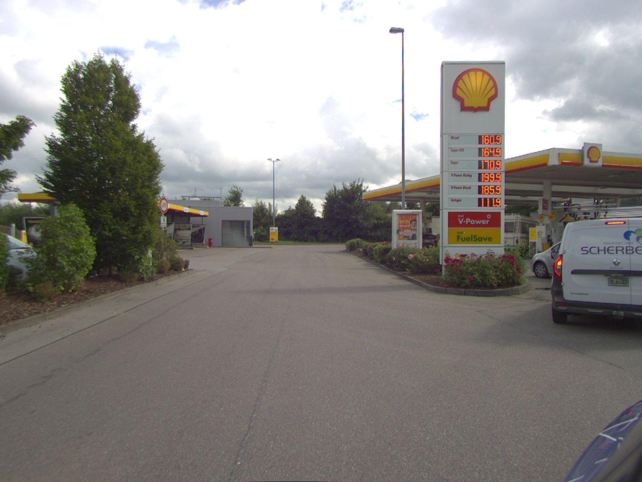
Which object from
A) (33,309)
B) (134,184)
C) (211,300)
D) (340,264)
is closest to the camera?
(33,309)

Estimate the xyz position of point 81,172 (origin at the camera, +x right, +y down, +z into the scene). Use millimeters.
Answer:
(-5872, -1628, 9362)

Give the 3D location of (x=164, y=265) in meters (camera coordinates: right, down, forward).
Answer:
(-5.11, 0.77, 12.70)

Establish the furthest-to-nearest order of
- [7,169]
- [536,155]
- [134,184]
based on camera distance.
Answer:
[536,155] > [7,169] > [134,184]

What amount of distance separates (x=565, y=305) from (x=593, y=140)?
1875cm

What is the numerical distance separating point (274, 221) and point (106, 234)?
54994mm

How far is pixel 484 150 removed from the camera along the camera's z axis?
44.7 feet

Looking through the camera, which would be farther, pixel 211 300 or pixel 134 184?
pixel 134 184

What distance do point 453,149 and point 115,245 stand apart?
10819 mm

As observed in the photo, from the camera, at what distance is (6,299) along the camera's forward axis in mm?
6855

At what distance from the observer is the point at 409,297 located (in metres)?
10.1

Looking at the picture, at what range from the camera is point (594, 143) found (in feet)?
70.9

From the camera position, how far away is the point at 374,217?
214 feet

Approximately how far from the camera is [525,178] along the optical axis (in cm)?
2696

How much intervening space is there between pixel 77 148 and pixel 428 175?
26725 mm

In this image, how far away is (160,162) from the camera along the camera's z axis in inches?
424

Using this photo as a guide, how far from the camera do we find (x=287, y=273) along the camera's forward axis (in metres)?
15.4

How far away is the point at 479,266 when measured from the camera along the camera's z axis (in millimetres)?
11753

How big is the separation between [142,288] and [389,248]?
44.2 feet

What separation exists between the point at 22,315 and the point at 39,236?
6.76 feet

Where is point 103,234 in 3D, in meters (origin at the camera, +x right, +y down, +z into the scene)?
(-5.35, -0.15, 9.42)

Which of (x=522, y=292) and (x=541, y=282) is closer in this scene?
(x=522, y=292)

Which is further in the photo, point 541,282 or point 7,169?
point 541,282
